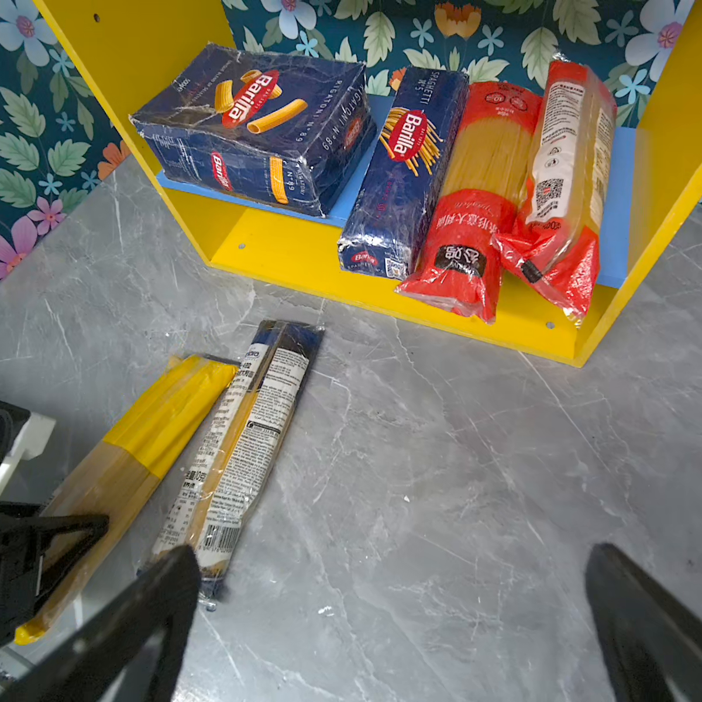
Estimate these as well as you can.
With depth held fixed, what translation aligns the gripper with the wide Barilla box at (261,127) (cm)? Answer in a sentence.
Answer: The horizontal and vertical correction to target the wide Barilla box at (261,127) is 11.5 cm left and 8.8 cm up.
How far forward must the end effector still travel before its fingertips come level with the wide Barilla box at (261,127) (cm)? Answer in a sentence.
Answer: Moving straight along its axis, the tool tip reaches the level of the wide Barilla box at (261,127) after 34.4 cm.
